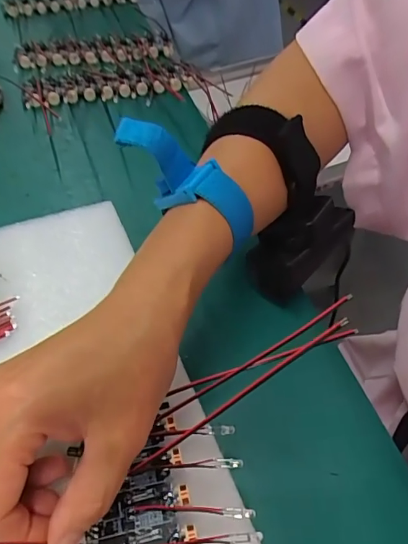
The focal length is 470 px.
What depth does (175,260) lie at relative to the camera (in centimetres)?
19.7

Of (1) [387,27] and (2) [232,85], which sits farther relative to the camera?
(2) [232,85]

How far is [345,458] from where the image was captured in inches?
8.24

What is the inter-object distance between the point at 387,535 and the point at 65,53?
0.500m

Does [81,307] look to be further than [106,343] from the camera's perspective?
Yes

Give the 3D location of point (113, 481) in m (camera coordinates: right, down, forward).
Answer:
(-0.032, 0.074, 0.161)

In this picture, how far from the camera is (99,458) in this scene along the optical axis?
161 mm

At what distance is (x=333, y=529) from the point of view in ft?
0.634

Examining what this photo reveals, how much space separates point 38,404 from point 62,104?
1.114ft

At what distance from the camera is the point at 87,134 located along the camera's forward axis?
402 millimetres

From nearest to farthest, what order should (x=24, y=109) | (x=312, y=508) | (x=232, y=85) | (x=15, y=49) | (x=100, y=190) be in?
(x=312, y=508) < (x=100, y=190) < (x=24, y=109) < (x=15, y=49) < (x=232, y=85)

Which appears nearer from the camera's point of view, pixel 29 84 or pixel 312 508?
pixel 312 508

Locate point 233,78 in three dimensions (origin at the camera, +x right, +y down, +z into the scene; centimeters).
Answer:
(6.4, -41.9, 104.9)

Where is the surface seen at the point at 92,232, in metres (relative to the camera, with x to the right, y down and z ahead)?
(-0.071, -0.025, 0.301)

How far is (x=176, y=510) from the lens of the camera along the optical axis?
0.182 meters

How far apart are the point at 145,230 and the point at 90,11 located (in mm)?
408

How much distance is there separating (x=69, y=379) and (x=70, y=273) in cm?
13.0

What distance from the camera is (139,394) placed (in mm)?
168

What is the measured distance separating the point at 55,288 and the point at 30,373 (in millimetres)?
120

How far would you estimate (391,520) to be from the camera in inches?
7.64

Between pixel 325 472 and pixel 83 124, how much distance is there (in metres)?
0.339

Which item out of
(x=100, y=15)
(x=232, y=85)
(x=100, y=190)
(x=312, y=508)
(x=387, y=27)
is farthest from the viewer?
(x=232, y=85)

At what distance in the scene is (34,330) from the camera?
0.251m
